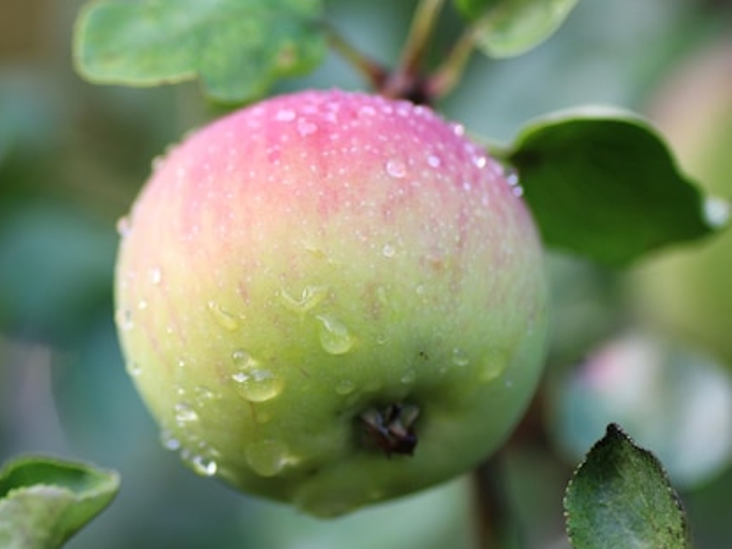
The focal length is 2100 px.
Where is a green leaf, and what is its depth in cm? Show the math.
Location: (607, 185)
Edges: (514, 141), (708, 233)
Size in pixels = sqrt((708 - 514)^2 + (233 - 141)^2) = 215 px
True size ≈ 3.4 cm
Distance = focal length * true size / size in pixels = 2100 * 3.4 / 215 = 33.2 cm
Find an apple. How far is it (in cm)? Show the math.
Location: (333, 301)
Edges: (118, 256), (544, 347)
Size in pixels = sqrt((544 - 118)^2 + (347 - 256)^2) = 436 px
True size ≈ 6.2 cm
Distance = focal length * true size / size in pixels = 2100 * 6.2 / 436 = 29.9 cm
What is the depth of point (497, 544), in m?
0.361
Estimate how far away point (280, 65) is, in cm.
33.4
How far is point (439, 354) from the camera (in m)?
0.296
